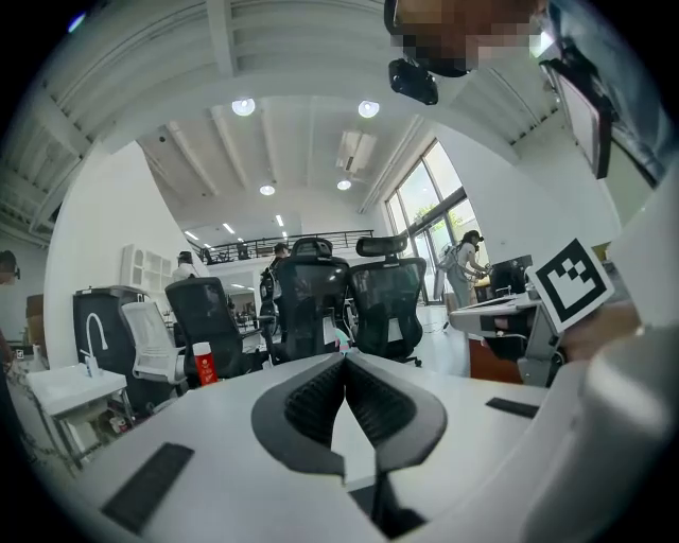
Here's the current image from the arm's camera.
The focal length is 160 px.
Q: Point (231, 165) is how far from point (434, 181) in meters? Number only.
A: 6.34
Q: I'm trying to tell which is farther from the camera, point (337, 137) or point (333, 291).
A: point (337, 137)
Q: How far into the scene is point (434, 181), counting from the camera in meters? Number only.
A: 3.54
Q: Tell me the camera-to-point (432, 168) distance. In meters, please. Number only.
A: 3.51
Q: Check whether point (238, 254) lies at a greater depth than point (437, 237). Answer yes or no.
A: Yes.
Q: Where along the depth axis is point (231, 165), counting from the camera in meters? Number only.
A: 4.25
